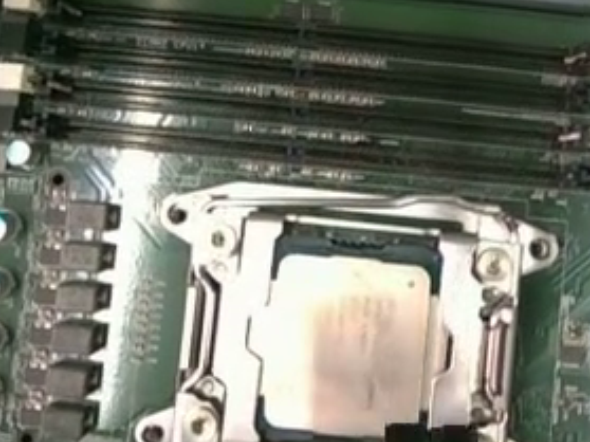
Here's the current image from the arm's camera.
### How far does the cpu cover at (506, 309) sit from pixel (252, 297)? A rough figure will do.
0.06 m

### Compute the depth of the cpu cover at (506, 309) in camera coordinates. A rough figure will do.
0.21 m

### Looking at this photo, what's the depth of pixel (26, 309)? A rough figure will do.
0.22 m

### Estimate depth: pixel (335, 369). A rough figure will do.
0.21 m

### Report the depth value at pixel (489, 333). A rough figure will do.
0.21 m

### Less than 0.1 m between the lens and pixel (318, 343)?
No

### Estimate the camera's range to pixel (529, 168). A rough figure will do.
0.21 m

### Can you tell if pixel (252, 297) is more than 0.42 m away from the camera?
No

